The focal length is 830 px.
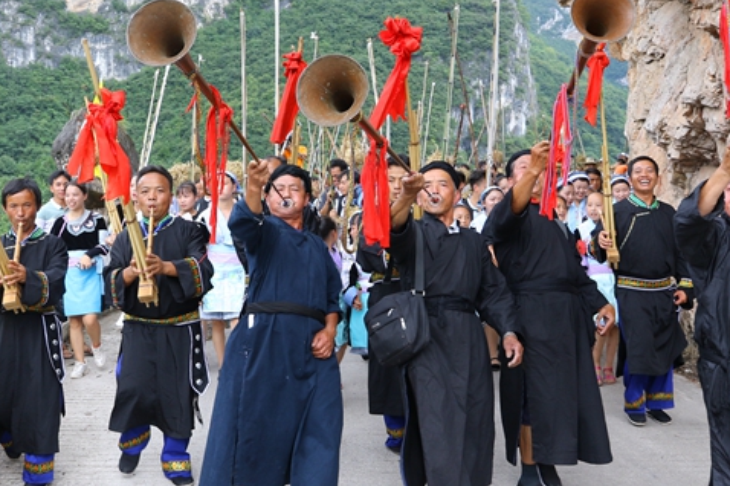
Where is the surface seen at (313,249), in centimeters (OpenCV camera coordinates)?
(-25, 3, 398)

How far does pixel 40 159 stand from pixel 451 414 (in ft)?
106

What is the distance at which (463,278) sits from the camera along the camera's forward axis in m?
3.90

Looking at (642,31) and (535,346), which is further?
(642,31)

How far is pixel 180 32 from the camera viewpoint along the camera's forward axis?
3622mm

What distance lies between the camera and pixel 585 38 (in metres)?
3.88

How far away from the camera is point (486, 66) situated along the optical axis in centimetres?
4277

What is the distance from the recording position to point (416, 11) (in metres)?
47.1

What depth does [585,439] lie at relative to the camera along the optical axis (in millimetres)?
4237

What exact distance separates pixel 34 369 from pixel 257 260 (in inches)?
53.7

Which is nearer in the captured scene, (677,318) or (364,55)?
(677,318)

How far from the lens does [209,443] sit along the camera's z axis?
12.4 feet

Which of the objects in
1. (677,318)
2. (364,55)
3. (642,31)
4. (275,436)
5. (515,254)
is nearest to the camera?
(275,436)

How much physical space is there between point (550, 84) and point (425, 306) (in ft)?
174

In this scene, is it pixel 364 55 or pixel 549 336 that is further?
pixel 364 55

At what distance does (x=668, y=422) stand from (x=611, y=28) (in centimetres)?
299

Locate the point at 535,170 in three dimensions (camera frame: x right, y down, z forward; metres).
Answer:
(0.77, -0.33, 3.78)

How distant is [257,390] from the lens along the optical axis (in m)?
3.76

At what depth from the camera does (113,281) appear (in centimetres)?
429

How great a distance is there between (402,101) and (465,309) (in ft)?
3.31

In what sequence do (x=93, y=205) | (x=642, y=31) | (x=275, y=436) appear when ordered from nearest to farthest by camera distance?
(x=275, y=436) → (x=642, y=31) → (x=93, y=205)

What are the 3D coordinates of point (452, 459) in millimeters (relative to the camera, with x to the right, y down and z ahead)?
(374, 925, 3653)

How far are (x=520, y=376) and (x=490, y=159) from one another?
550 centimetres
